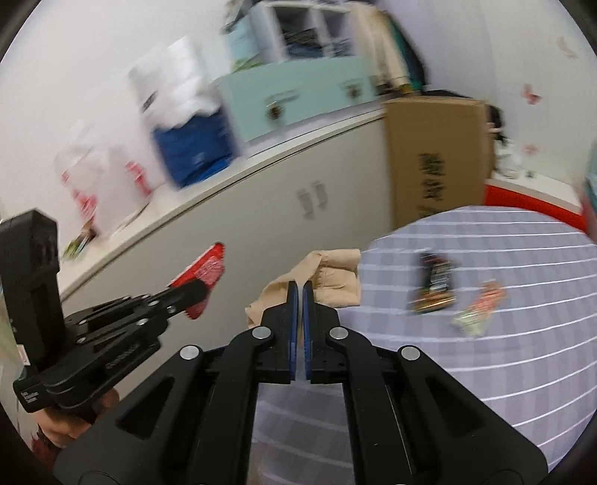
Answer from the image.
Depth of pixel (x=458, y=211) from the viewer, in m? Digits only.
0.326

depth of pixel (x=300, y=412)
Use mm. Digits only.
161

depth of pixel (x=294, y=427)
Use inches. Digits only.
5.8

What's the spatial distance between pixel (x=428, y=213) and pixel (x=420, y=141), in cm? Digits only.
35.1

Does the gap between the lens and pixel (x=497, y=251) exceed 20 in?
No.

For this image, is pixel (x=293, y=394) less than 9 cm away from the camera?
No.

